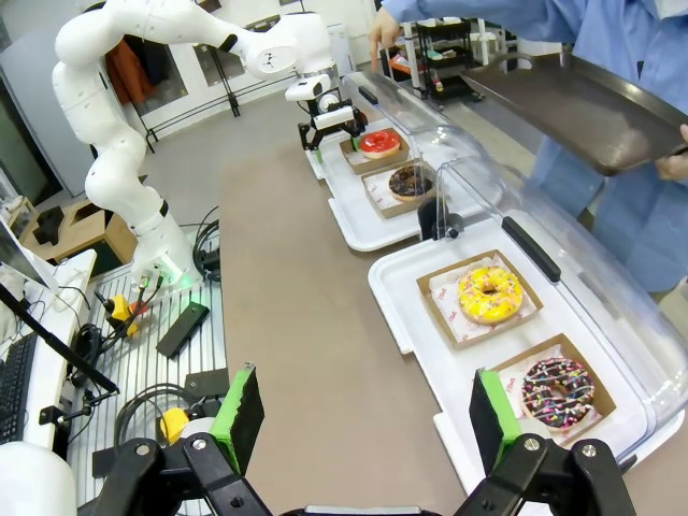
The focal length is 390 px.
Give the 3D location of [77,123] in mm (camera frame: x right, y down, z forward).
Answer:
(-562, -300, 646)

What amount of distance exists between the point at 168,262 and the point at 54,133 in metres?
3.56

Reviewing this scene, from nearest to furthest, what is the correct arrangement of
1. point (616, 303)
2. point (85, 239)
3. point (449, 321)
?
point (616, 303) < point (449, 321) < point (85, 239)

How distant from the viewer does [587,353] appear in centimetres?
43.7

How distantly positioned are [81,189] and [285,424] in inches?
168.08

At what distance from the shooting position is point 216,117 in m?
3.85

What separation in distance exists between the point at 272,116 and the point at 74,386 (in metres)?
3.15

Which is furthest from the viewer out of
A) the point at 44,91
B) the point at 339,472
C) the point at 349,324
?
the point at 44,91

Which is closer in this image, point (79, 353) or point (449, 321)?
point (449, 321)

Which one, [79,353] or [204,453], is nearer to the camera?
[204,453]

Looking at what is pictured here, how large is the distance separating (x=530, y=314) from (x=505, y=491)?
476mm

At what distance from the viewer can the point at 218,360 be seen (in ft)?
2.55

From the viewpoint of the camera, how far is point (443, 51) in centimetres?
275.1

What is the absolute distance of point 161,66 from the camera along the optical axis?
3.33m

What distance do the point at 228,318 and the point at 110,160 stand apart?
44.5 cm

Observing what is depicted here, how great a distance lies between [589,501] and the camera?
66 mm

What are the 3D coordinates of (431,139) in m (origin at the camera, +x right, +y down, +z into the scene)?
(0.133, -0.193, 0.564)

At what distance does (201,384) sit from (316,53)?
2.292 feet

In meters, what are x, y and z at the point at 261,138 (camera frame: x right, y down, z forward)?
(-0.706, -1.086, 3.148)

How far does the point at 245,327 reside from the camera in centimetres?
63.0

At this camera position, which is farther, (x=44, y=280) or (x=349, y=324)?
(x=44, y=280)

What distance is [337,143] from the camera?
97.4 centimetres

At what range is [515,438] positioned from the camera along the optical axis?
0.304ft
